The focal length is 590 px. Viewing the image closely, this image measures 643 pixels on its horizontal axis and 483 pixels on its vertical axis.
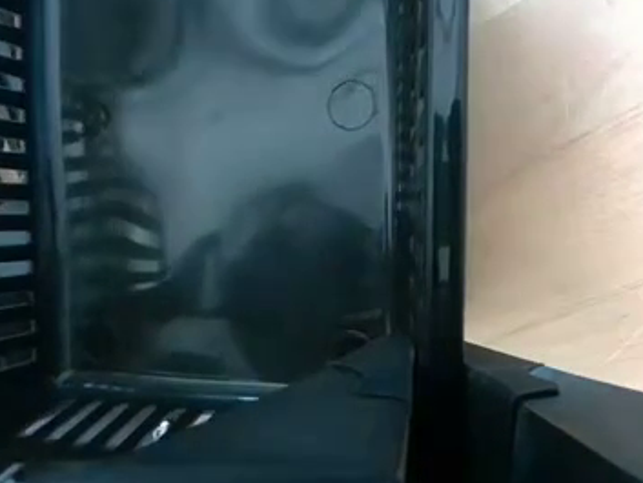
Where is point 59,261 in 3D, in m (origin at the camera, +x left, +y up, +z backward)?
(0.092, -0.007, -0.212)

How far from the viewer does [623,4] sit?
0.569 ft

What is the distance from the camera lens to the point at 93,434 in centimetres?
18.3

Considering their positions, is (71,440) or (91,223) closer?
(71,440)

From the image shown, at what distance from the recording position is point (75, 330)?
0.696ft

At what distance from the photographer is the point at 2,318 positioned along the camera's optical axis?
7.80 inches

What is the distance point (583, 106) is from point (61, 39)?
0.177 m

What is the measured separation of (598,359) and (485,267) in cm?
4.5

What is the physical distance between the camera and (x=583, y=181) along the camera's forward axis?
178 millimetres

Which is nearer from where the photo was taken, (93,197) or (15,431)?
(15,431)

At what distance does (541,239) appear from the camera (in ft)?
0.605

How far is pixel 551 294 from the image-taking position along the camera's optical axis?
0.183 m

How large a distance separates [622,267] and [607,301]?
0.037 feet

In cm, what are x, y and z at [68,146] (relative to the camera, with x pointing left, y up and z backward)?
(8.8, 3.3, -21.1)

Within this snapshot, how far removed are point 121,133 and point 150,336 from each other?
0.230 ft

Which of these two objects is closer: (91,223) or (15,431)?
(15,431)

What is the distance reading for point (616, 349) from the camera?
0.173 meters

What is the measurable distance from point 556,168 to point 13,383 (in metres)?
0.190

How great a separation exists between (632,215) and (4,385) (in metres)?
0.206

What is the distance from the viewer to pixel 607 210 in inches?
6.89

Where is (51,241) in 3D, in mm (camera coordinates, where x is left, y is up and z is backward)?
(94, 0, -211)
